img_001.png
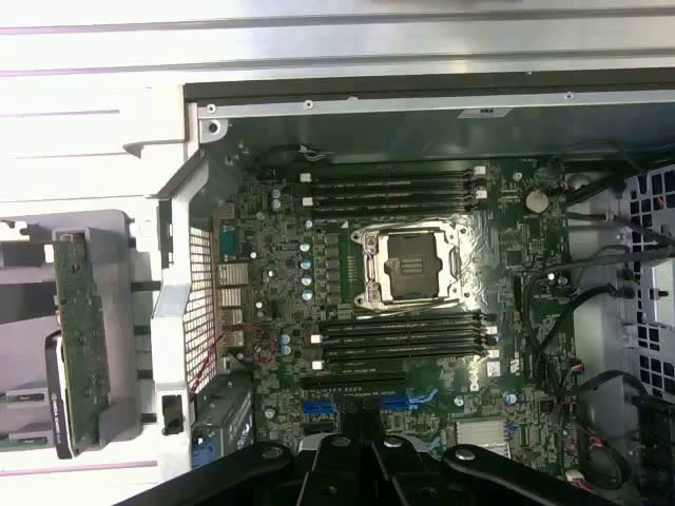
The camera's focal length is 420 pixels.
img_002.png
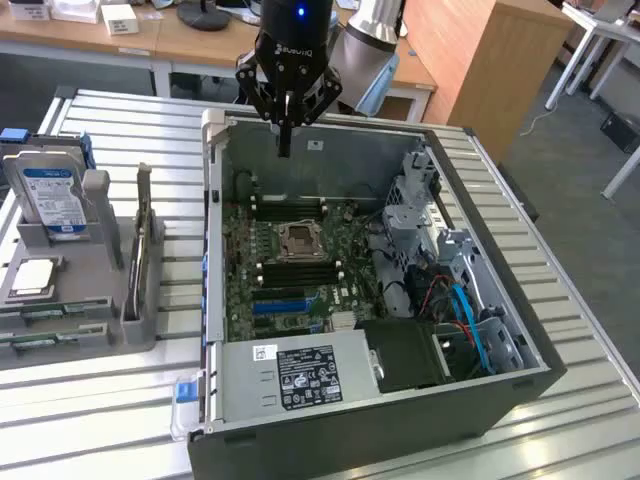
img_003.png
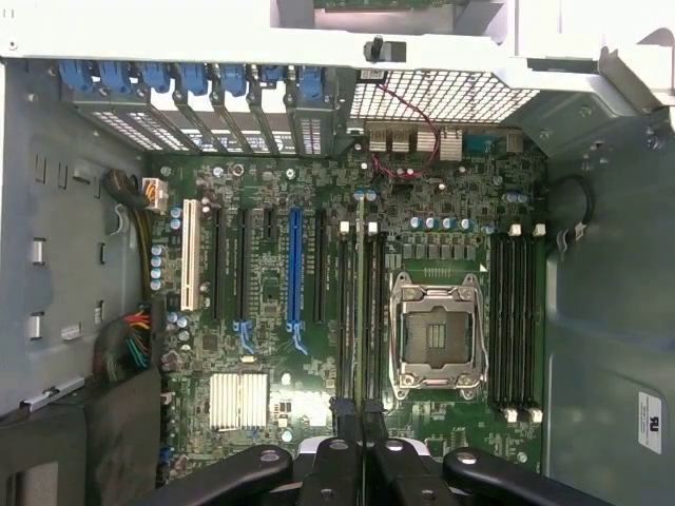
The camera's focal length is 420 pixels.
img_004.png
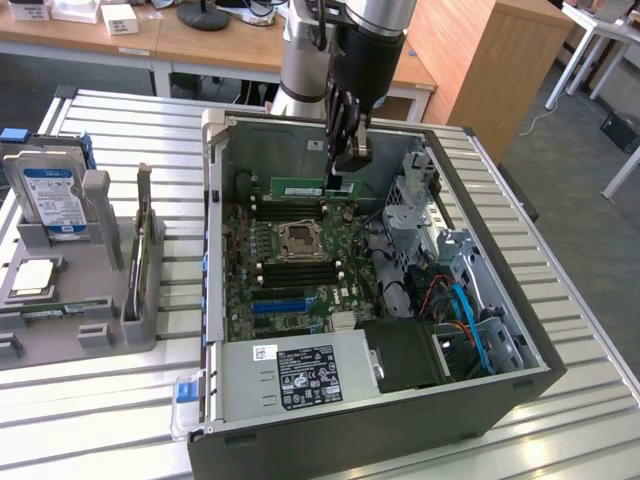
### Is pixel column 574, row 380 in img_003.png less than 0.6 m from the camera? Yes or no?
yes

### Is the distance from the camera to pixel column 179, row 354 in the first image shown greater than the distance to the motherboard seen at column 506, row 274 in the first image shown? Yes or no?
no

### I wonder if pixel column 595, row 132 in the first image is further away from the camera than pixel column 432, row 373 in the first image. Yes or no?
no

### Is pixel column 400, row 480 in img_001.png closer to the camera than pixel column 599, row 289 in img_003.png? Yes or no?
yes

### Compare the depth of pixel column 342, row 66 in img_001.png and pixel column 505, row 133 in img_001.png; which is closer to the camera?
pixel column 505, row 133 in img_001.png

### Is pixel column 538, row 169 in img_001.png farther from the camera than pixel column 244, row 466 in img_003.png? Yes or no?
yes

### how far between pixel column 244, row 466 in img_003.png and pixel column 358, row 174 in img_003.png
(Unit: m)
0.280

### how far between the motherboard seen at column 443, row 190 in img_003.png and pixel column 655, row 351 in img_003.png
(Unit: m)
0.181

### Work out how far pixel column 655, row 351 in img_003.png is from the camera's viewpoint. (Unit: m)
0.224

